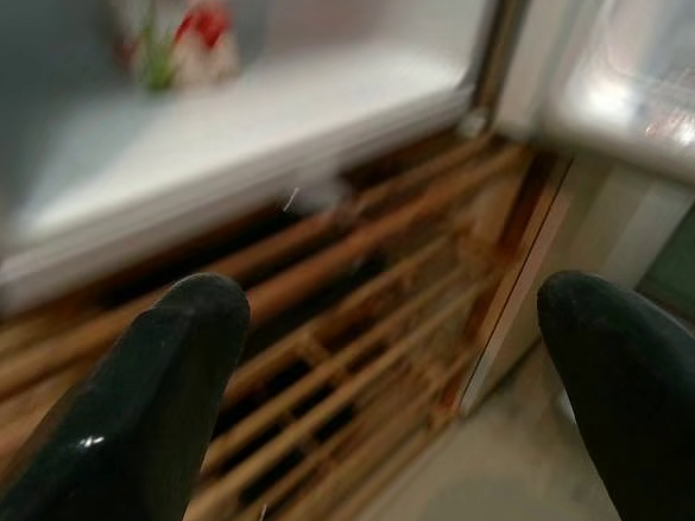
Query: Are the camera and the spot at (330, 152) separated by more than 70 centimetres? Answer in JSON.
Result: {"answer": false}
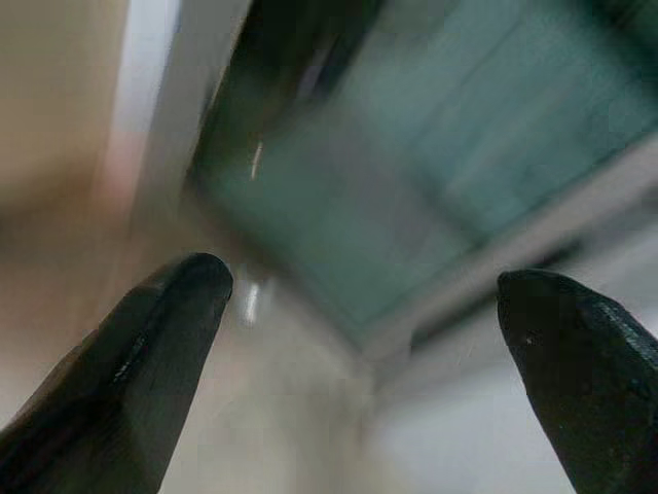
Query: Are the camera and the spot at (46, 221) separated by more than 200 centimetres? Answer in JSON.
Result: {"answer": false}
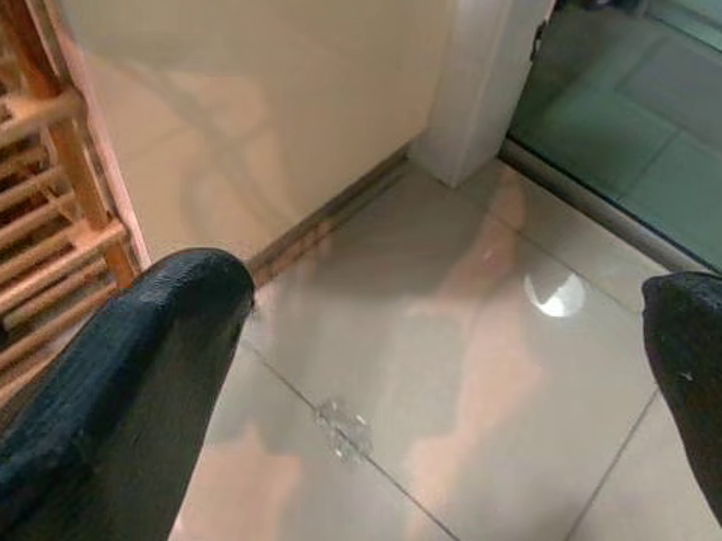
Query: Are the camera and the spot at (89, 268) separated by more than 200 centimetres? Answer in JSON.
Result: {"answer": false}
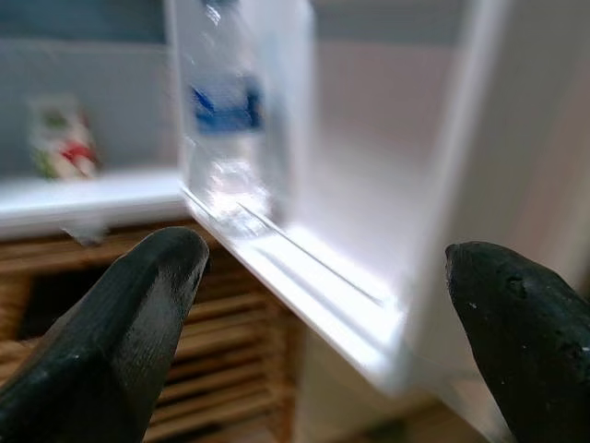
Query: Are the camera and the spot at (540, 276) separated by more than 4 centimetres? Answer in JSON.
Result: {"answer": true}
